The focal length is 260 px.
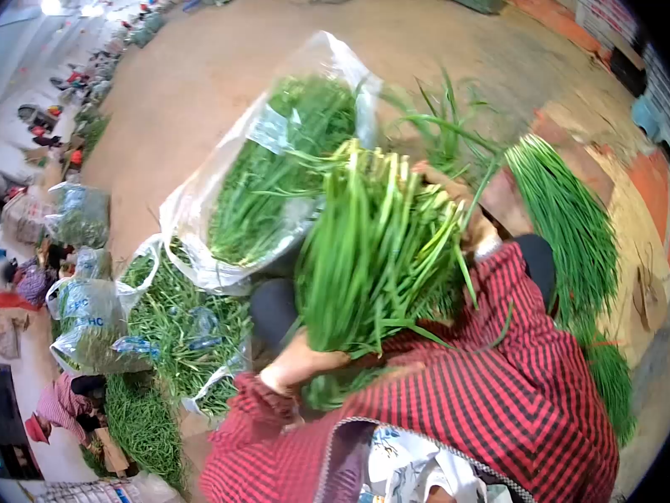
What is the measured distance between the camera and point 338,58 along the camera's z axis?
0.405 m

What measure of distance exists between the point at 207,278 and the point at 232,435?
409 mm

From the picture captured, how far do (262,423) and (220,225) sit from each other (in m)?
0.476

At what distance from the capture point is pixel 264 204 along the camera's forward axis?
0.565m

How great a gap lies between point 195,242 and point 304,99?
45.1 cm

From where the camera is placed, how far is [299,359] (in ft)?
1.068

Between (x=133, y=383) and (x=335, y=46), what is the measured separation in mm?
1903

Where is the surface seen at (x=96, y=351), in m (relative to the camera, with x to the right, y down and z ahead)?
(-1.101, 0.467, 0.735)

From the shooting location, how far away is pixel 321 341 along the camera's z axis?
32.8cm

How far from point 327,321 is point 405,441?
0.178 metres

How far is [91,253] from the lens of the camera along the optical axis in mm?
1248

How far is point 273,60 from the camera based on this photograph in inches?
57.72

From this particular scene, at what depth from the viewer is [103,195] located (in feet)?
5.330

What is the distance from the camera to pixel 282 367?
0.326 m

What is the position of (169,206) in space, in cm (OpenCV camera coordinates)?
(-39.2, -11.1, 51.5)

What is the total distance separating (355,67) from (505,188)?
0.428 m

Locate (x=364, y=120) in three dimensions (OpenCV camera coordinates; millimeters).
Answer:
(62, -256, 454)

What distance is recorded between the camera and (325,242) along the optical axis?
0.301m
